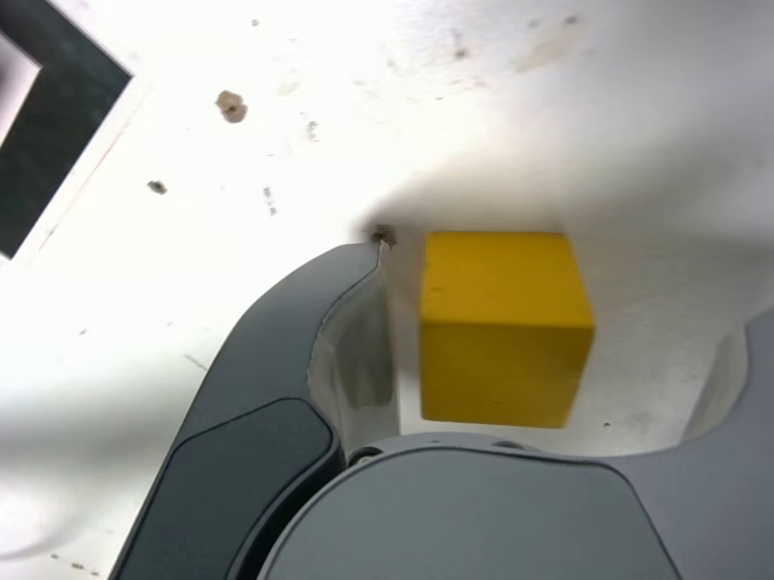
I'm curious how wide the yellow cube at [503, 328] is. Tell me briefly.
It measures about 39 mm.
How far away does the yellow cube at [503, 328] sit from the point where this was shot? Tell me briefly.
The depth is 108 mm.
